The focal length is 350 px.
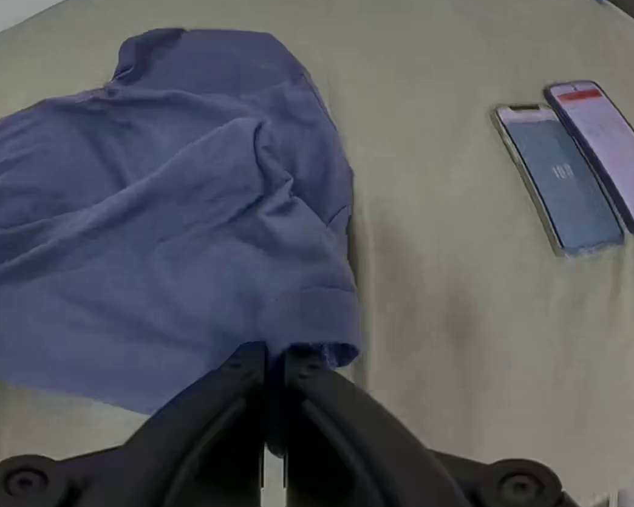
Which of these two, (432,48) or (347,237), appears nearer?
(347,237)

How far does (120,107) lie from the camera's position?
226 millimetres

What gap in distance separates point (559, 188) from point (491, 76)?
0.13 metres

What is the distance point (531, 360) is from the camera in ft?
0.57

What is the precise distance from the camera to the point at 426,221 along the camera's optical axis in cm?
21.9

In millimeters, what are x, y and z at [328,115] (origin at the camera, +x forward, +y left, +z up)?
(248, -10, 104)

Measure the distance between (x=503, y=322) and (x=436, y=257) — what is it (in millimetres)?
58

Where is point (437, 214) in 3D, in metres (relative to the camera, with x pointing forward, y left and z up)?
(0.221, -0.080, 0.024)

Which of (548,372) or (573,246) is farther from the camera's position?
(573,246)

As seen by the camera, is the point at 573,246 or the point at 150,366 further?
the point at 573,246

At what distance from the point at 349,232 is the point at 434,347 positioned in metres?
0.09

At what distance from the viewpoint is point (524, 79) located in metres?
0.27

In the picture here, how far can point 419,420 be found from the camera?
0.17 m

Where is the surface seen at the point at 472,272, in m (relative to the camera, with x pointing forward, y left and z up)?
(0.201, -0.096, -0.014)

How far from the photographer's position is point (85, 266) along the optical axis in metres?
0.18

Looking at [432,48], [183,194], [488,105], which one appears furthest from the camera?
[432,48]

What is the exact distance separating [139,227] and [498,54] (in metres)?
0.37

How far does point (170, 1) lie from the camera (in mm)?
446

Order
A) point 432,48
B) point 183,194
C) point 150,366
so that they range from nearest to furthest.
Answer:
1. point 150,366
2. point 183,194
3. point 432,48

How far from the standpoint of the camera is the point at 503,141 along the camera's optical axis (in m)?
0.24

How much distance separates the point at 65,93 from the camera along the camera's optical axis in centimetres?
32.8

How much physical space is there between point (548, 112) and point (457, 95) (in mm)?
89
